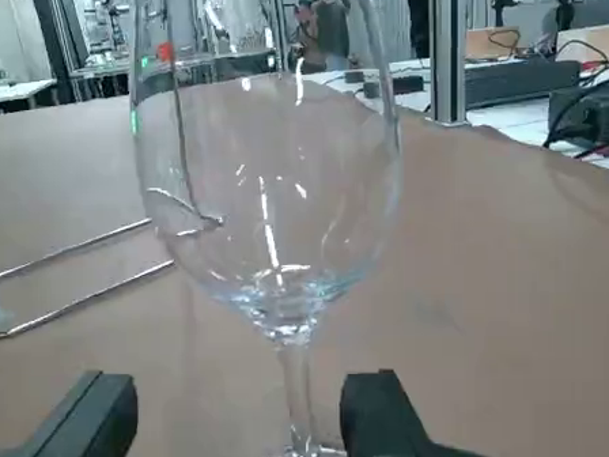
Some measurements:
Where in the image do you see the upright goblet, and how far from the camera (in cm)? 268,188, 13 cm
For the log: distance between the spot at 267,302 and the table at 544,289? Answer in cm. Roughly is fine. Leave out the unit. 27
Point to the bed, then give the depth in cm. no bed in this image
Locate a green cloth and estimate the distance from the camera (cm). not in this picture
